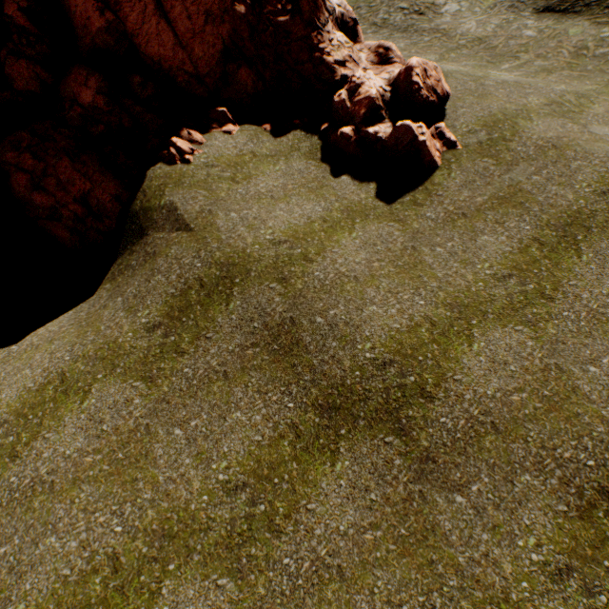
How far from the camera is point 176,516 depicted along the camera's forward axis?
4.50 metres

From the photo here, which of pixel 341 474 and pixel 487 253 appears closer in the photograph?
pixel 341 474

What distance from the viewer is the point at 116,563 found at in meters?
4.21

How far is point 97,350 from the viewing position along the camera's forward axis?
579 cm

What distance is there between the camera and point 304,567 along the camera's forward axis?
4.16m

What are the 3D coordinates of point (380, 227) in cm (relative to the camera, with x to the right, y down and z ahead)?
(166, -169, 670)

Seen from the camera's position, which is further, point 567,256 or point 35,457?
point 567,256

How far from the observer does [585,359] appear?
195 inches

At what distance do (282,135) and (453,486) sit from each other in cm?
923

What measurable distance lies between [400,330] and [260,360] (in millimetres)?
2534

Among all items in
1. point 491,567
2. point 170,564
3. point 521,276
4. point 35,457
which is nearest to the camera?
point 491,567

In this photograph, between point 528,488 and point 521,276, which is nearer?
point 528,488

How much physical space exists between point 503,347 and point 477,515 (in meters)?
2.57

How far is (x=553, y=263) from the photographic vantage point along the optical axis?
5.88m

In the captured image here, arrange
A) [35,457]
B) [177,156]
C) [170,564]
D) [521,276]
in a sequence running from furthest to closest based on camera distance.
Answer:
[177,156] > [521,276] > [35,457] > [170,564]

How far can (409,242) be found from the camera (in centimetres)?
645

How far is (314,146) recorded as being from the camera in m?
8.59

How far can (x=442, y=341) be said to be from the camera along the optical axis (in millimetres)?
5254

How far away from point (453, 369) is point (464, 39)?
1042 inches

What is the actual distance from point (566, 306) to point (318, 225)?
16.1 feet

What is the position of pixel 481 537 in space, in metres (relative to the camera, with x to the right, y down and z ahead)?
(2.39, 3.14, 4.11)

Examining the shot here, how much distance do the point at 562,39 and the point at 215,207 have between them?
25120mm

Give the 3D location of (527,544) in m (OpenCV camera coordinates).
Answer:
(2.95, 3.17, 4.02)
